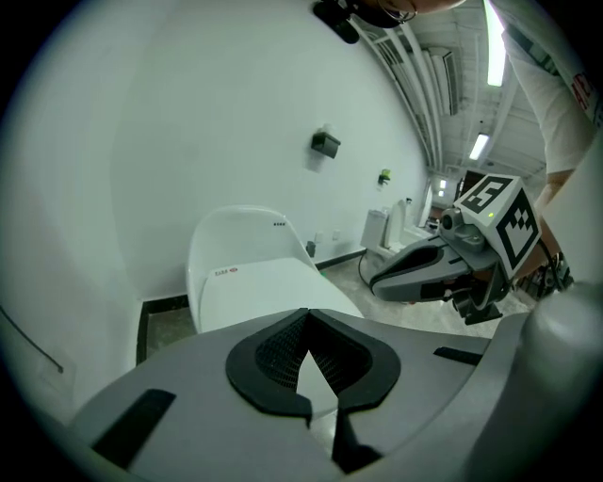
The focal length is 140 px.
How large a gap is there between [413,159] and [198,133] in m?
3.58

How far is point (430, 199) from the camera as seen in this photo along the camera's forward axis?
479.1 centimetres

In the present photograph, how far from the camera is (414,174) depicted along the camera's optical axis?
2665 mm

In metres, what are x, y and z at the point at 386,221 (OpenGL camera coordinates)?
(0.667, 0.147, -1.070)

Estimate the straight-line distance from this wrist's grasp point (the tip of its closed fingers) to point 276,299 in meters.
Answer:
0.24

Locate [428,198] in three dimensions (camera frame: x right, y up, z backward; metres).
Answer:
(4.980, 1.685, -4.599)

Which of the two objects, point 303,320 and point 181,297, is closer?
point 303,320

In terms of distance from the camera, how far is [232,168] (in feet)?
2.03

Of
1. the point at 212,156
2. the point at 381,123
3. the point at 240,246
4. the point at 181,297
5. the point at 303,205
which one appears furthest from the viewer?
the point at 381,123

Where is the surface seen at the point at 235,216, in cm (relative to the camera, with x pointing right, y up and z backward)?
(-22.7, 7.3, -43.1)

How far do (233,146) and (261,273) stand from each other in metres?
0.63

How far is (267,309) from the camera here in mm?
290

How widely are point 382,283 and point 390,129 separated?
2236 millimetres

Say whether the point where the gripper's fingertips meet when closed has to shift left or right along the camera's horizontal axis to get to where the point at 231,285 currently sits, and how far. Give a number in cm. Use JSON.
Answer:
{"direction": "left", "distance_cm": 19.2}

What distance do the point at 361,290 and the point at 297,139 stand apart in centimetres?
124.5

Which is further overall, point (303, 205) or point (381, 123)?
point (381, 123)

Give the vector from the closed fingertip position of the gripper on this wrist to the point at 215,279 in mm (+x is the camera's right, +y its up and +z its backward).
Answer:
(-243, -50, -219)

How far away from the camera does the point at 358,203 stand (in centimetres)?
145.5

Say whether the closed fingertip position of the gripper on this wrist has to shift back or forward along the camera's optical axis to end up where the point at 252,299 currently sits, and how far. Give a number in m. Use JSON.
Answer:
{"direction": "forward", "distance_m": 0.196}

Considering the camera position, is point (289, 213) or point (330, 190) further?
point (330, 190)

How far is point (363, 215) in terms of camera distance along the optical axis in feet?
5.27

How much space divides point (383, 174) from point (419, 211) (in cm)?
430.2

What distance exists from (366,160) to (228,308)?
1.61 meters

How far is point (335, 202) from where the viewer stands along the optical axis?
3.974 feet

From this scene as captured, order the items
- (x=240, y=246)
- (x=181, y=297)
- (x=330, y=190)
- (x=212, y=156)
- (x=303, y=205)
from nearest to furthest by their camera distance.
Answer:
(x=240, y=246) < (x=212, y=156) < (x=181, y=297) < (x=303, y=205) < (x=330, y=190)

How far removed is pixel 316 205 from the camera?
1070 mm

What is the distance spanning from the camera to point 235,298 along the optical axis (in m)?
0.29
